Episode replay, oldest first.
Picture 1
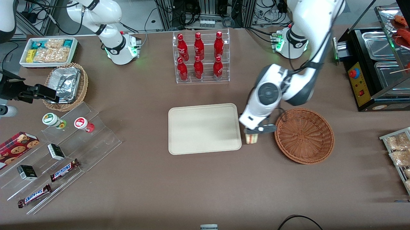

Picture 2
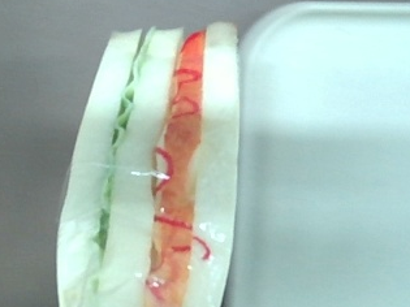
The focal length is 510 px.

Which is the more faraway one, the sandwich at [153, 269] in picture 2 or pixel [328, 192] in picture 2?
pixel [328, 192] in picture 2

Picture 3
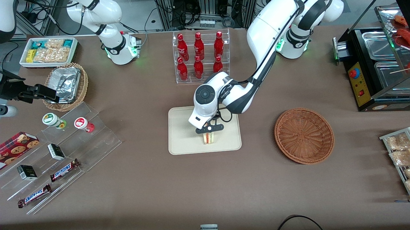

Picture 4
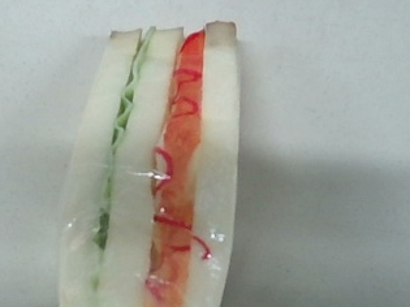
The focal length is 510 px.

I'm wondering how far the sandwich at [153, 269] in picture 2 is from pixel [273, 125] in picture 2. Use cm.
16.1cm

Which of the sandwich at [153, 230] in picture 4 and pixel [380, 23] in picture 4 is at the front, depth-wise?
the sandwich at [153, 230] in picture 4

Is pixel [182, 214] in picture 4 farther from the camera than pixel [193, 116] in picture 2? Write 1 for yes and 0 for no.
0

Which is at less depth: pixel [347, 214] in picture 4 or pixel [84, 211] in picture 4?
pixel [84, 211] in picture 4

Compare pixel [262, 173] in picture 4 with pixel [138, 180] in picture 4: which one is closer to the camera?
pixel [138, 180] in picture 4

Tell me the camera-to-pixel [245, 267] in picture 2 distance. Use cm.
28.6cm

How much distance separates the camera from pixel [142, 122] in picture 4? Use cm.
15.0cm

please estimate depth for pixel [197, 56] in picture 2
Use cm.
17.0cm

